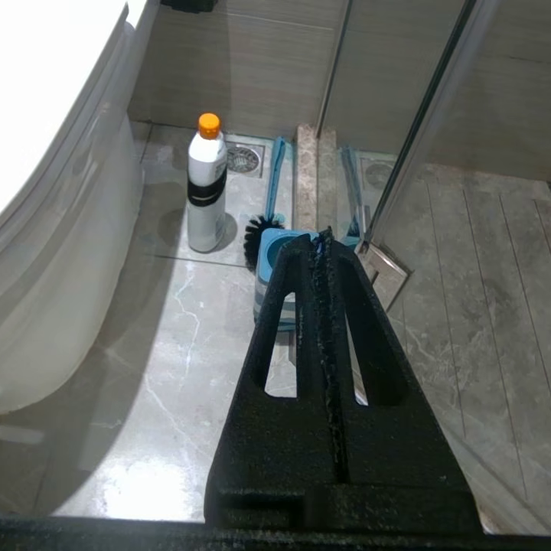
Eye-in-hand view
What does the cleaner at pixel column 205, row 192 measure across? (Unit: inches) 2.5 in
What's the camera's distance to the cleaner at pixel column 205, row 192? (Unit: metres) 0.800 m
